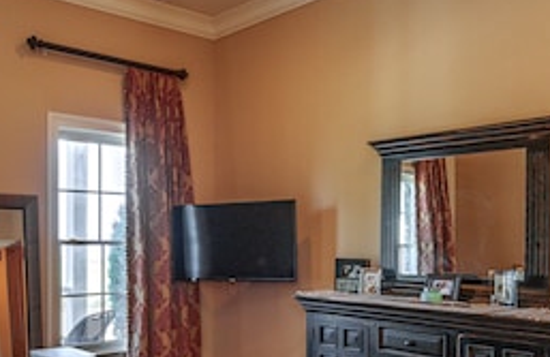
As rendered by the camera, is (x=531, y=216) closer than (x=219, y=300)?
Yes

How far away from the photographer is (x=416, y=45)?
417 cm

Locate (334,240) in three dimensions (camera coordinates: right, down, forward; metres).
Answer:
(0.40, 0.46, 4.45)

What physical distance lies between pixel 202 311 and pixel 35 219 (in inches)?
67.0

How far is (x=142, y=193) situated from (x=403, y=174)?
1.87m

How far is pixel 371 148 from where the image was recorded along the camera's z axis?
14.1 feet

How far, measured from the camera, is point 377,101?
14.2 ft

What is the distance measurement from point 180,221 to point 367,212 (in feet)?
4.64

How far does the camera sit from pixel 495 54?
383 centimetres

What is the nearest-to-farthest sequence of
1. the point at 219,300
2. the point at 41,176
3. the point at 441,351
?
the point at 441,351 < the point at 41,176 < the point at 219,300

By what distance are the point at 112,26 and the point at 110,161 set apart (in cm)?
101

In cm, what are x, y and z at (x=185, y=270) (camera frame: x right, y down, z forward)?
(-71, 72, 466)

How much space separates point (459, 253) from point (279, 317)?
4.95 ft

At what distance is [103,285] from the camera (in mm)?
4428

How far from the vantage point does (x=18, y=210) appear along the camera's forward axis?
12.9 ft

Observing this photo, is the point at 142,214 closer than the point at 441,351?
No

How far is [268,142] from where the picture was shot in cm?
495

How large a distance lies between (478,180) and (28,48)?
3.01 metres

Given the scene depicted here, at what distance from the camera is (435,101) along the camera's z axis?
13.3 feet

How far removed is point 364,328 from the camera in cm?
364

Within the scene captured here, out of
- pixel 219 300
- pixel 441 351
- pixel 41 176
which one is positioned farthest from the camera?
pixel 219 300

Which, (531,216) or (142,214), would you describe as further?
(142,214)

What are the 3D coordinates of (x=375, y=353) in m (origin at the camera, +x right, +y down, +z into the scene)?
(0.56, 1.02, 3.57)
